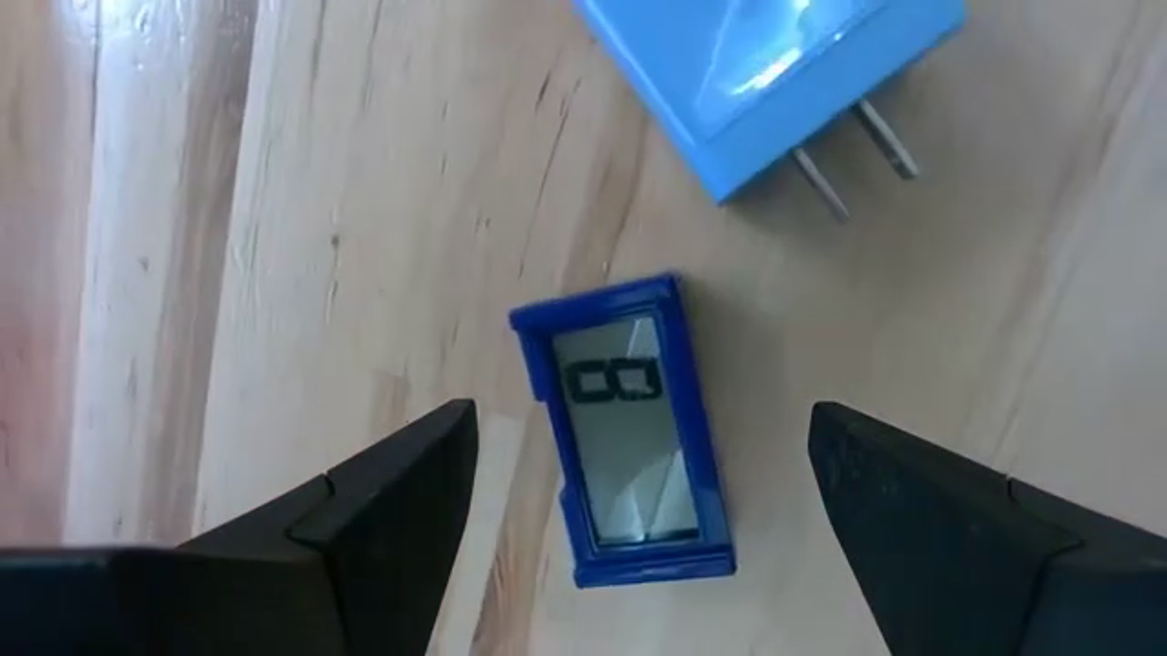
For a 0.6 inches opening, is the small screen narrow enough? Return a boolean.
False

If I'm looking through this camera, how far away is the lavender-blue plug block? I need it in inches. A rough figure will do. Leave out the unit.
4

